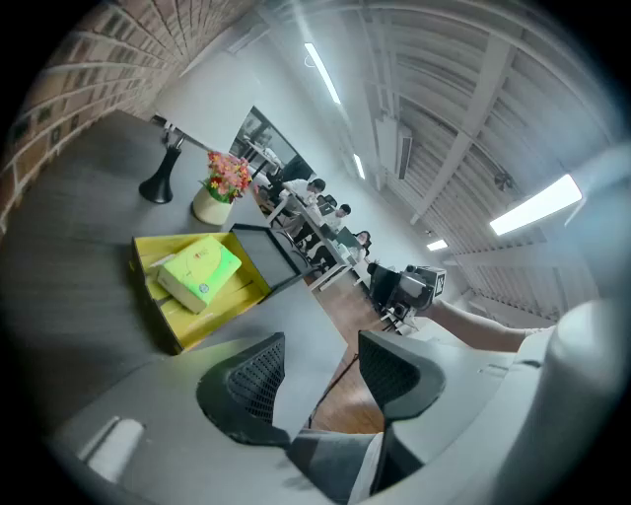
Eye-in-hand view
Q1. Estimate the distance between the camera and the green tissue pack located at <200, 273>. I need it in metres. No need to be exact. Leave out the unit.
A1. 0.2

Q2. Estimate the distance between the camera and the surface at <249, 121>. I need it in metres. No need to be exact. Leave out the unit.
A2. 2.4

Q3. Estimate the distance between the camera and the surface at <192, 162>. I need it in metres. No need to be exact. Leave out the unit.
A3. 0.5

